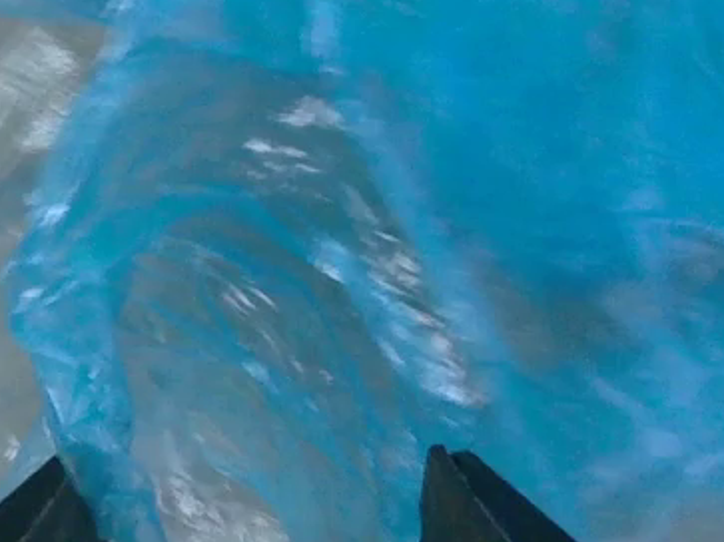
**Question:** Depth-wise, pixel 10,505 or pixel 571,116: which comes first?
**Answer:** Pixel 10,505.

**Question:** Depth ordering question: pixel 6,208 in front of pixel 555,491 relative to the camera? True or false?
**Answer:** True.

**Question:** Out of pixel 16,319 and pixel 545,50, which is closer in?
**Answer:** Pixel 16,319.

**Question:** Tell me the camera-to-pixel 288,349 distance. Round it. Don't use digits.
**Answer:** Seventeen centimetres.

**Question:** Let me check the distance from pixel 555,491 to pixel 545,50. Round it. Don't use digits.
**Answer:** Ten centimetres.

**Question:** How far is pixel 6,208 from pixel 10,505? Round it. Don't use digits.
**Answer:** Nine centimetres.

